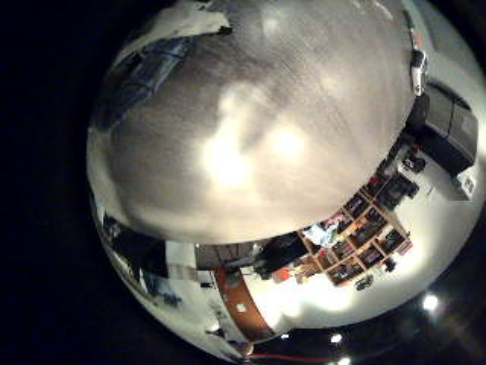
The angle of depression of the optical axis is 46 degrees.
